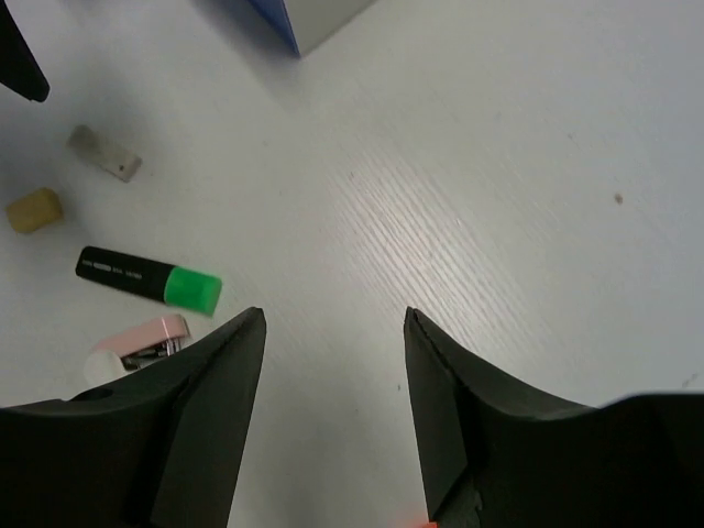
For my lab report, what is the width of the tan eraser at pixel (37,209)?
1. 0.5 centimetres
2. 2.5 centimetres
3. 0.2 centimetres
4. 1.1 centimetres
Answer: 2. 2.5 centimetres
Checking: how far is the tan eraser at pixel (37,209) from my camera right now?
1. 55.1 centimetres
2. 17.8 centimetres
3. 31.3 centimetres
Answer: 3. 31.3 centimetres
